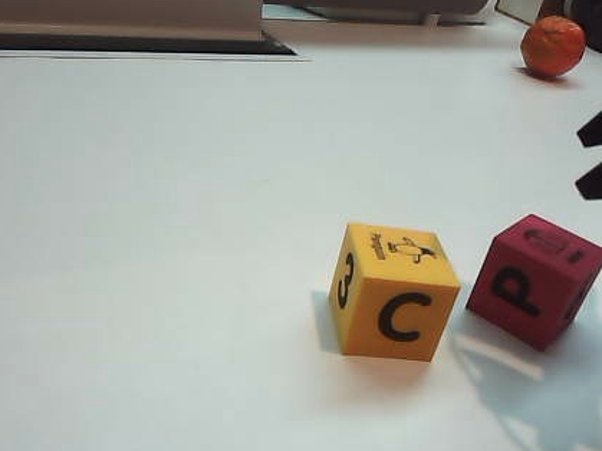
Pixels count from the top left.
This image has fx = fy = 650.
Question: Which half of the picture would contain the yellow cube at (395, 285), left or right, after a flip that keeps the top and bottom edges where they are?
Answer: left

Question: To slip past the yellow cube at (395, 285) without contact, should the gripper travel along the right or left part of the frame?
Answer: left

